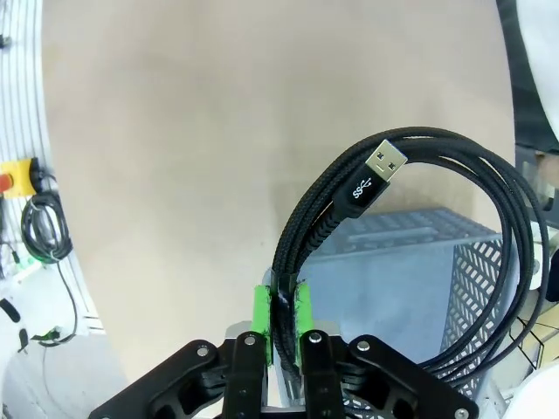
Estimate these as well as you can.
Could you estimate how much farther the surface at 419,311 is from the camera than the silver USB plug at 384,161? 0.256 meters.
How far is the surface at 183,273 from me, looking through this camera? 0.378 meters.
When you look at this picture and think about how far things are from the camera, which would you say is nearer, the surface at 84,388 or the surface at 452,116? The surface at 452,116.
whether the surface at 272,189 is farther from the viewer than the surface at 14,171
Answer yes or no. No.
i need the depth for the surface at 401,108 0.305 meters.
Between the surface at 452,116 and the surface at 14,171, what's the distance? 0.734 meters.
